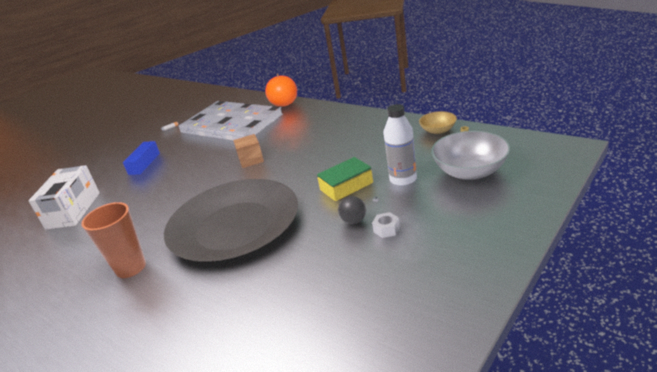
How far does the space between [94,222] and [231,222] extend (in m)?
0.230

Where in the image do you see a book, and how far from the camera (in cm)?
(231, 120), 131.4 cm

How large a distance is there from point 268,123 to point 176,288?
23.02 inches

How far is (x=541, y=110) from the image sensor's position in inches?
96.36

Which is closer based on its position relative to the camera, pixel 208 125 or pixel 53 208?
pixel 53 208

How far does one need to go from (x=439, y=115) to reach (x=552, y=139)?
243 mm

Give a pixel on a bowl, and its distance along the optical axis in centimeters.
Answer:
[470,153], 99.8 centimeters

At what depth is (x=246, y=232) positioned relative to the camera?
91.5 centimetres

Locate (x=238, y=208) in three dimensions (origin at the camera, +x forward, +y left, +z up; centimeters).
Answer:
(98.4, 17.3, -4.4)

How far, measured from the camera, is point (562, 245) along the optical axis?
5.432 ft

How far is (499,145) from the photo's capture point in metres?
0.961

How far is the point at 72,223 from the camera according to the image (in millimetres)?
1039

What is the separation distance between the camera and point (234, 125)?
50.45 inches

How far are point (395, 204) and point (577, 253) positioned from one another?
0.978 meters

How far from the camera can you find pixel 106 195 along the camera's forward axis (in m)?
1.128

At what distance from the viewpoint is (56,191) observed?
1.023m

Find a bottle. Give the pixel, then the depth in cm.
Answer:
(400,146), 92.1 cm

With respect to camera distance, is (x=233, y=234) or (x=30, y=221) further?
(x=30, y=221)

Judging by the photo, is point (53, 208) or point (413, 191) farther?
point (53, 208)

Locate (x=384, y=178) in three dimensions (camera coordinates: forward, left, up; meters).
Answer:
(0.994, -0.109, 0.014)

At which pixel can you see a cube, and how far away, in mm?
(248, 150), 1112 mm
